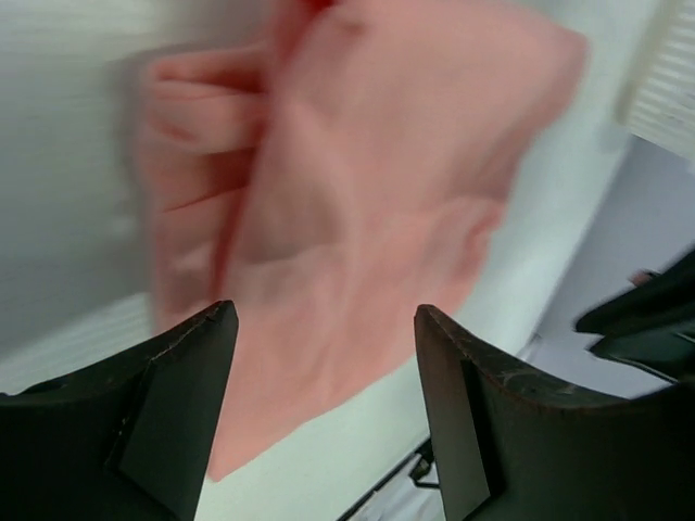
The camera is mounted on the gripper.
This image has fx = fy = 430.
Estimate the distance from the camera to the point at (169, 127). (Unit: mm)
115
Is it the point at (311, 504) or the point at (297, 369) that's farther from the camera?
point at (311, 504)
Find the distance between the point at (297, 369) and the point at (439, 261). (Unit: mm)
109
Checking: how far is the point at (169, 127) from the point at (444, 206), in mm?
149
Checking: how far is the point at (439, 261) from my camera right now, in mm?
256
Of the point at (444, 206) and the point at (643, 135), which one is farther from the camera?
point at (643, 135)
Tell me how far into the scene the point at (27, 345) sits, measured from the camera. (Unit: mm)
129
